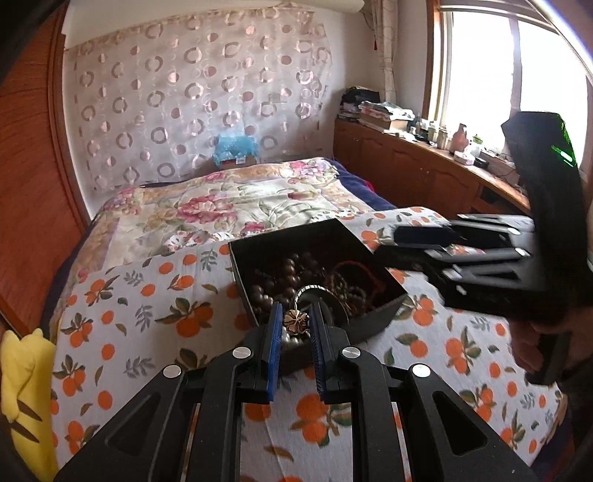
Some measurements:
[request] Is the gold flower-shaped charm at (296, 323) less than 20 cm out from the lens? Reply YES or NO.
[reply] YES
[request] Give me the range from the camera to the black jewelry box at (255, 292).
[reply] Roughly 21.4 cm.
[request] camera to the spot at (322, 209) distance pls
[reply] It's roughly 95.9 cm from the lens.
[request] How far does the camera sit from the spot at (288, 159)?
[reply] Depth: 202.5 cm.
[request] Give me the depth of the spot at (449, 95).
[reply] The camera is 125.0 cm from the spot at (449, 95).
[request] From where this photo was taken, how far away is the spot at (458, 385)?
[reply] 15.7 cm or so.
[request] What's the z-distance of the spot at (203, 336) from the camera?
[reply] I'd estimate 20.2 cm.
